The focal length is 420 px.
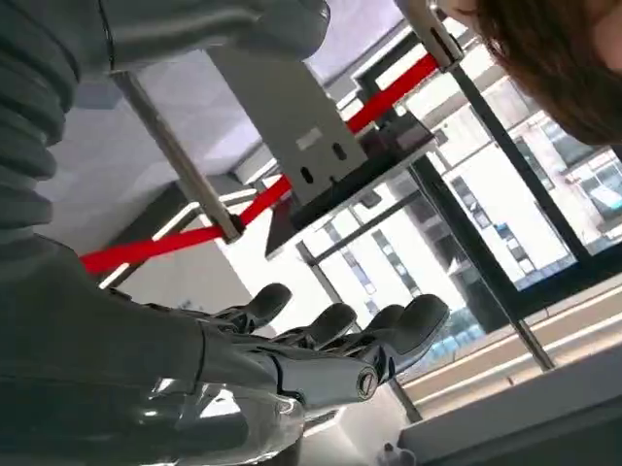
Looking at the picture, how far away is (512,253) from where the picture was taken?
3.28 m

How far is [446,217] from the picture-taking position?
11.251 ft

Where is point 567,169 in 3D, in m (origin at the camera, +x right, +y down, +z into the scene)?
(1.908, -0.475, 3.012)

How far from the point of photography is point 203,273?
3.36 metres

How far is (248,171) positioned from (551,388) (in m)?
3.06

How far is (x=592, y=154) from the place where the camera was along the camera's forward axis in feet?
9.59

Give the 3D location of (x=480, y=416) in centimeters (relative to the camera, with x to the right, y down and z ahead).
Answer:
(137.0, 148.7, 328.9)

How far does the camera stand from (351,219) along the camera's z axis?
392.3 cm

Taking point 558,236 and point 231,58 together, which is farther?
point 558,236

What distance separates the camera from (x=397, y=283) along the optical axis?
384.6 centimetres

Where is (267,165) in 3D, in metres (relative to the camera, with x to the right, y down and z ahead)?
(-0.388, -0.617, 3.879)

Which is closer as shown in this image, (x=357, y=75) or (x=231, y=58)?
(x=231, y=58)

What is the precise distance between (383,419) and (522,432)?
110.8 cm

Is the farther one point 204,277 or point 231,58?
point 204,277

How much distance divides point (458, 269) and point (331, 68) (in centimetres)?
196.8

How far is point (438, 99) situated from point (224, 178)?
196.6 cm

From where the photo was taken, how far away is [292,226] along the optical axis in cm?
110.3

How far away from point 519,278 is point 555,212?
0.59 meters

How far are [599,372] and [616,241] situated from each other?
958 millimetres

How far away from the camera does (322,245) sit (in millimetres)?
4081

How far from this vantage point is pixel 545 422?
3054 mm
